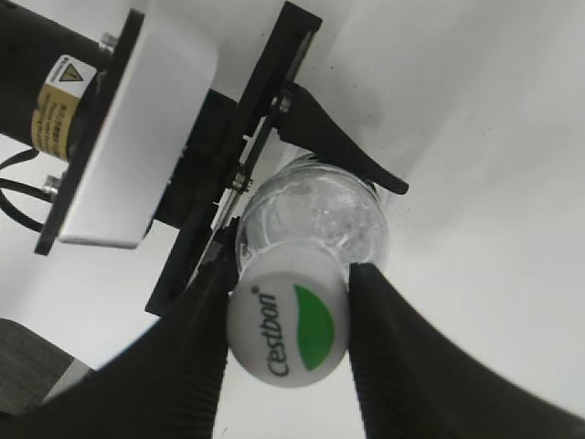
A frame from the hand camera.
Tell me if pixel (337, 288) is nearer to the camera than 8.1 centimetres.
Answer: no
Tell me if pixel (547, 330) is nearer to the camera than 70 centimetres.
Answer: yes
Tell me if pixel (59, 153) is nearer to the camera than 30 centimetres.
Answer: yes
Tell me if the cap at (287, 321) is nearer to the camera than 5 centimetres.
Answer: no
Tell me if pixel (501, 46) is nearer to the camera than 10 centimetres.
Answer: no
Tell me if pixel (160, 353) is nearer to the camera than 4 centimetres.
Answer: no
